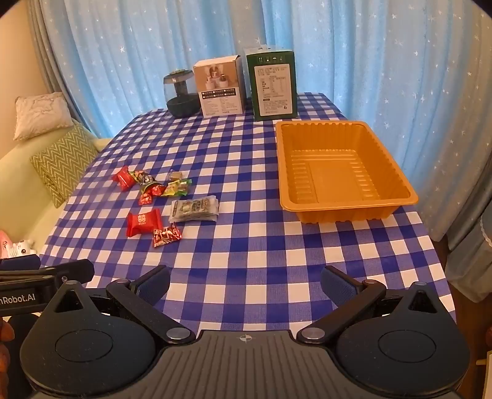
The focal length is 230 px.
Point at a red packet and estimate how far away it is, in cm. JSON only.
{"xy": [143, 223], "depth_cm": 37.6}
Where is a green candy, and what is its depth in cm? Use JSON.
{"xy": [177, 187], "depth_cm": 45.0}
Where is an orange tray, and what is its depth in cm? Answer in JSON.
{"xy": [343, 212], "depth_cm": 32.4}
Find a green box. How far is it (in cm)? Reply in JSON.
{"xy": [273, 85], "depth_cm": 55.5}
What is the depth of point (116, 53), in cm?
84.3
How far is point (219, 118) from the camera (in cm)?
68.5
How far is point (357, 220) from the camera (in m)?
0.35
